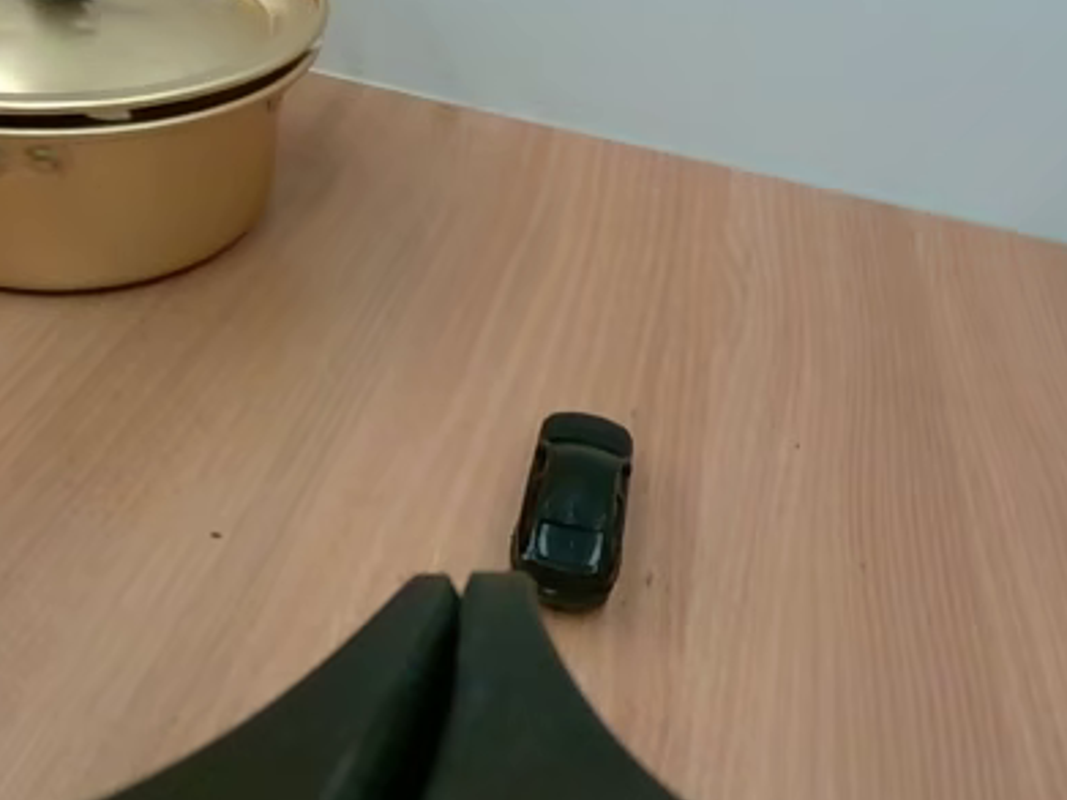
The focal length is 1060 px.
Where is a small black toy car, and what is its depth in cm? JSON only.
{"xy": [577, 509], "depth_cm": 27.0}
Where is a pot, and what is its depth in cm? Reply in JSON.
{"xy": [31, 116], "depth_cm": 28.1}
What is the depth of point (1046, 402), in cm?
37.9
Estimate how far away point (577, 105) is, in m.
0.481
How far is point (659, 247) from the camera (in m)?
0.417
